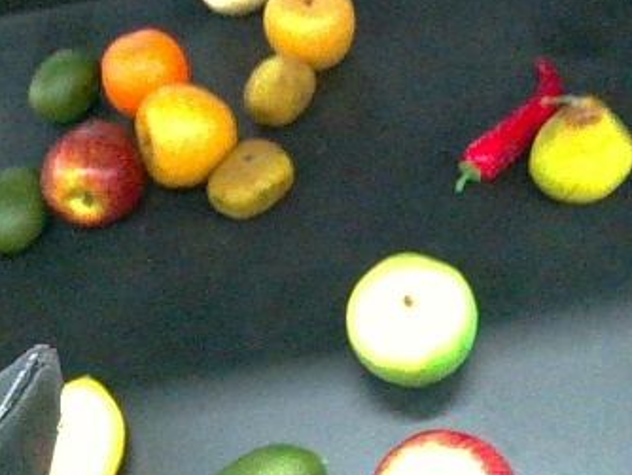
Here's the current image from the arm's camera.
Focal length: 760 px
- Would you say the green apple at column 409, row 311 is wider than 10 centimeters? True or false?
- False.
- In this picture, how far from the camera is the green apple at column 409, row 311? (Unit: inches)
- 18.3 inches.
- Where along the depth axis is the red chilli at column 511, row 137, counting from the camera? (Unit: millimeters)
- 596 millimeters.
